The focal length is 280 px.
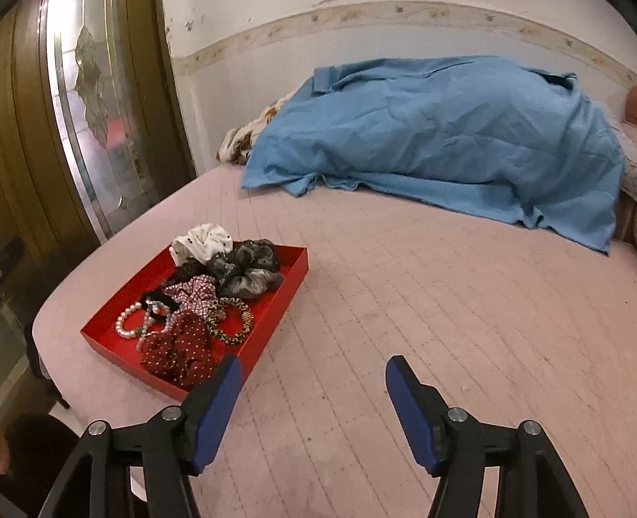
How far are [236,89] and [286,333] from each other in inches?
44.23

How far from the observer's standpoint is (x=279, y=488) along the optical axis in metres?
0.15

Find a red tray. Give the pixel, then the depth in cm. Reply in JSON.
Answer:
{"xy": [289, 287], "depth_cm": 31.9}

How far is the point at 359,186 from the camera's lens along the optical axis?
0.64m

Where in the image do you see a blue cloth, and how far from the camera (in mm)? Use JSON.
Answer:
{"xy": [443, 131], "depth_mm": 499}

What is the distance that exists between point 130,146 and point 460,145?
1.17 m

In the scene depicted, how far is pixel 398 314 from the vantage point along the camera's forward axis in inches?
11.70

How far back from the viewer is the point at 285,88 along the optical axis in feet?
2.98

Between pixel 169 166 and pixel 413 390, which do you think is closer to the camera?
pixel 413 390

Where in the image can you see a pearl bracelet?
(129,323)

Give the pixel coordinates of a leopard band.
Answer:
(231, 321)

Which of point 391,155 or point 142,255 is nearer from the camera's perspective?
point 142,255

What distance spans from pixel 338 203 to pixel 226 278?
0.32 meters

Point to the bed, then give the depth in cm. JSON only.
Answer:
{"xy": [429, 318], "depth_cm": 28.7}

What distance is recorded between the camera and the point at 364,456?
0.17 m

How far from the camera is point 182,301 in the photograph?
289mm

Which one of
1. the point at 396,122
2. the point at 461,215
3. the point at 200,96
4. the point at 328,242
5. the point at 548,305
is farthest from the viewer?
the point at 200,96

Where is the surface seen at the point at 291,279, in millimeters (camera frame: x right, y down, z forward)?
(-32, 24, 320)

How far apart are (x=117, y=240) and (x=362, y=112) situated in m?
0.71

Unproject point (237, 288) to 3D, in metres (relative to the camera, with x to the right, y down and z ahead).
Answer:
(-0.094, 0.034, 0.308)

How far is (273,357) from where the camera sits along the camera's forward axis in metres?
0.26

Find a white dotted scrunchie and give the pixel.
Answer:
[202, 242]

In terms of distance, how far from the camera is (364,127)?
1.920 feet
